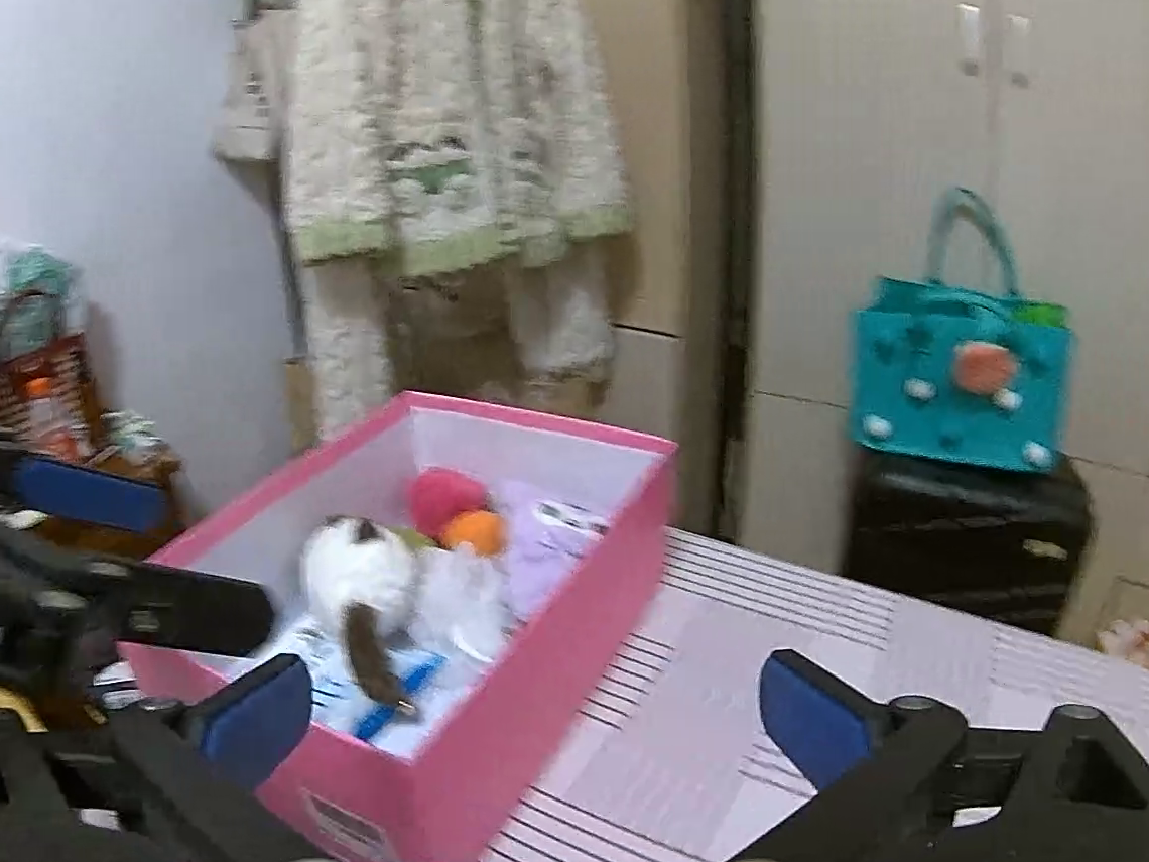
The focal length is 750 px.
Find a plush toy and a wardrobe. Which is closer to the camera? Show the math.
Plush toy: at (440, 492), depth ≈ 51.2 cm
Wardrobe: at (1084, 10), depth ≈ 62.0 cm
Compare the depths: 51.2 < 62.0
Closer: plush toy
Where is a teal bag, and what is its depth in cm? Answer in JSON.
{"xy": [961, 374], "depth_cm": 78.2}
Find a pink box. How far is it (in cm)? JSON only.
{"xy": [429, 811], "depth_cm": 25.9}
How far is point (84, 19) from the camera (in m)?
0.94
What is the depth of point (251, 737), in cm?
11.5
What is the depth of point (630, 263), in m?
1.27
